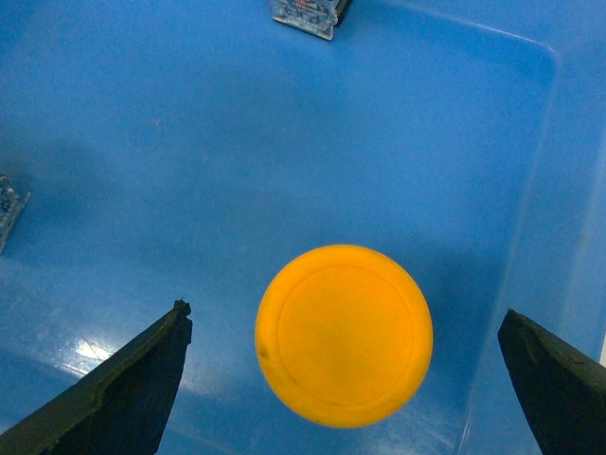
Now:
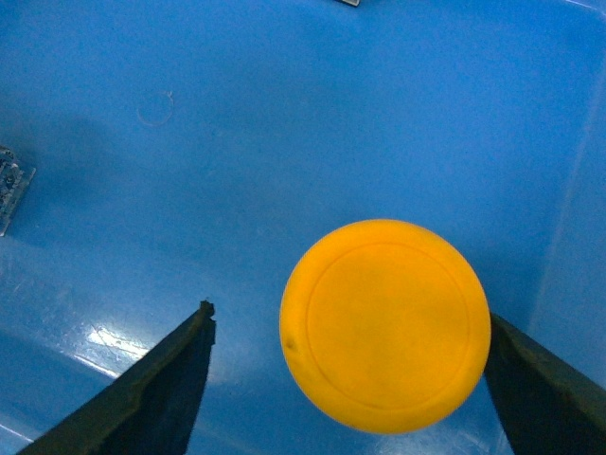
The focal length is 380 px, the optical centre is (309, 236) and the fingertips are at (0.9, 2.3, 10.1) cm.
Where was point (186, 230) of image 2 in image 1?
[174, 250]
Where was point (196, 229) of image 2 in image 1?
[183, 249]
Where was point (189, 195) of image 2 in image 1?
[177, 217]
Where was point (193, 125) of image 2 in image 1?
[180, 151]
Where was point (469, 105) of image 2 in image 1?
[435, 124]
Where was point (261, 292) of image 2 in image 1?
[245, 306]
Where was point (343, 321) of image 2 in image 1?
[308, 332]
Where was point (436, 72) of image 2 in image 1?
[406, 98]
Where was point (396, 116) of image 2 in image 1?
[371, 137]
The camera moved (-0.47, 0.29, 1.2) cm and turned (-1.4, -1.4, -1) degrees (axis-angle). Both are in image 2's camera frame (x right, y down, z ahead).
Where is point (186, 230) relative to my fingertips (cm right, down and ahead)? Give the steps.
Same point in image 1: (174, 250)
Lens distortion: small
Corrected for the turn = (174, 250) rotated by (1.4, 1.4, 1) degrees = (184, 238)
Shift in y = 238 - 230 = 8 px, too small to triangulate
Estimated depth ~ 15.0 cm
Right of the camera = (x - centre x) * depth / focal length = (186 - 309) * 15.0 / 380 = -4.9 cm
Down from the camera = (y - centre y) * depth / focal length = (230 - 236) * 15.0 / 380 = -0.2 cm
From the fingertips = (right, down, depth) - fingertips = (-4.9, -0.2, 15.0) - (0.9, 2.3, 10.1) = (-5.8, -2.5, 4.9) cm
Between the fingers? no
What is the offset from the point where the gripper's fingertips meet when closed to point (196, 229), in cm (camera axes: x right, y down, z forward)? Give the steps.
Same point in image 1: (183, 249)
Lens distortion: small
Corrected for the turn = (183, 249) rotated by (1.4, 1.4, 1) degrees = (193, 238)
Shift in y = 238 - 229 = 9 px, too small to triangulate
Estimated depth ~ 14.9 cm
Right of the camera = (x - centre x) * depth / focal length = (196 - 309) * 14.9 / 380 = -4.4 cm
Down from the camera = (y - centre y) * depth / focal length = (229 - 236) * 14.9 / 380 = -0.3 cm
From the fingertips = (right, down, depth) - fingertips = (-4.4, -0.3, 14.9) - (0.9, 2.3, 10.1) = (-5.3, -2.6, 4.8) cm
Between the fingers? no
